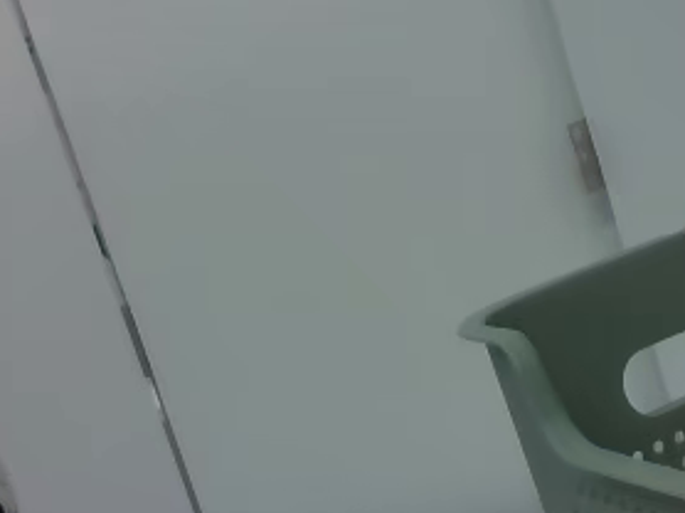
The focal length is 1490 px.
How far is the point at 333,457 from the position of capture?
91.2cm

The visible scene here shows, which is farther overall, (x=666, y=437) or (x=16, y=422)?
(x=16, y=422)

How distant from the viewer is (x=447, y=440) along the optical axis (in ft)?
3.029

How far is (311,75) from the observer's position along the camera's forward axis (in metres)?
0.902

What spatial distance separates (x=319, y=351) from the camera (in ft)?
2.982

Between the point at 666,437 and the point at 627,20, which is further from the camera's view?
the point at 627,20

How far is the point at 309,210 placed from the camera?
90.5cm

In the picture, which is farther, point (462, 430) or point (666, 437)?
point (462, 430)

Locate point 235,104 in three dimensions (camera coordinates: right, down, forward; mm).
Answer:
(-64, -90, 895)

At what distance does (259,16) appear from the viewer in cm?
89.6

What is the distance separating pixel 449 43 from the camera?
2.996 feet

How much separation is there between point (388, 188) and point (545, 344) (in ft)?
1.214

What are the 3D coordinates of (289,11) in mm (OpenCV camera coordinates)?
(-31, -147, 898)

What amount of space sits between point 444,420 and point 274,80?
23.4 cm

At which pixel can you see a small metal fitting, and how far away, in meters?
[585,159], 0.922 meters

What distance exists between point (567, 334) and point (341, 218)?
36.5 centimetres

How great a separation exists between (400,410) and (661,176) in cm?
21.5

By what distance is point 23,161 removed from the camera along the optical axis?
2.872ft
